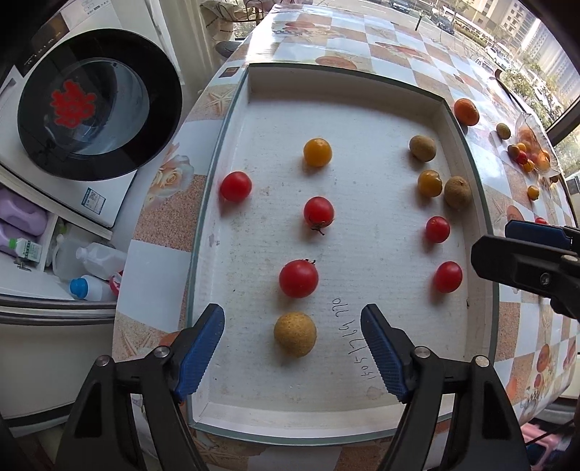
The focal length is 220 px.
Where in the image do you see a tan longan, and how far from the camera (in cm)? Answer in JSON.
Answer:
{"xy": [294, 334], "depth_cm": 11.4}

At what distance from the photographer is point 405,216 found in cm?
15.5

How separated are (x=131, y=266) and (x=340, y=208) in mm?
170

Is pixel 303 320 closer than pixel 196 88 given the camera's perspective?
Yes

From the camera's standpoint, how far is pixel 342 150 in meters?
0.168

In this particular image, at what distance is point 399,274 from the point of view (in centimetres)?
14.4

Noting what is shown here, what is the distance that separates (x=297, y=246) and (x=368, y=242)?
0.049 metres

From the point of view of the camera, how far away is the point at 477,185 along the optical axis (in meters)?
0.135

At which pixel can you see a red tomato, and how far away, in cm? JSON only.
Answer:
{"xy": [298, 278], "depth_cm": 12.3}

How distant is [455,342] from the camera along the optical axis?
0.439 feet

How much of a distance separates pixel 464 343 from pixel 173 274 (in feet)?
0.786

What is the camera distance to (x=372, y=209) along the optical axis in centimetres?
15.5

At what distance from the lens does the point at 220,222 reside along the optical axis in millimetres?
152

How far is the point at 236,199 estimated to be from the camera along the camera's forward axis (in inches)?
5.79

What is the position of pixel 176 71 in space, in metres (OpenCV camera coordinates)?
(-0.243, -0.369, 0.313)

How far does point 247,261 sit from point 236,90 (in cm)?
13.9

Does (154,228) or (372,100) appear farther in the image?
(372,100)

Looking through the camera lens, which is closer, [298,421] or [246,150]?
[298,421]

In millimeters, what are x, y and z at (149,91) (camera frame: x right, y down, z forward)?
(-318, -348, 332)

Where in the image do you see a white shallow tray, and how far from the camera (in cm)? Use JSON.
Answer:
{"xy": [254, 398], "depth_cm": 12.3}
